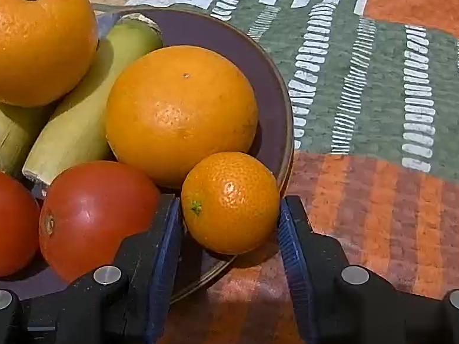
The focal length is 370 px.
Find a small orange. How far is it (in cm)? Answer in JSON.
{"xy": [231, 192], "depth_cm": 10.8}
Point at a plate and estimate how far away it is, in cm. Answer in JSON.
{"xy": [182, 27], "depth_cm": 21.5}
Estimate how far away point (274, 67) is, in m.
0.184
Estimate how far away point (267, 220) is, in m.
0.107
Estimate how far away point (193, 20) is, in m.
0.217
